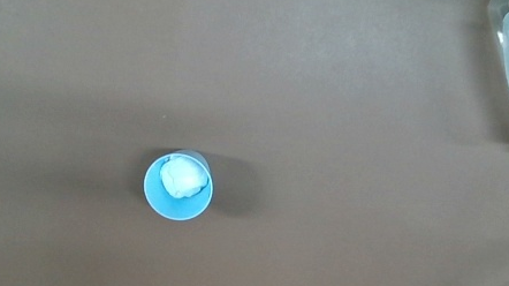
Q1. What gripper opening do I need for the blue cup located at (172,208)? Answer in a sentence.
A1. Measured across, the blue cup located at (172,208) comes to 8.3cm.

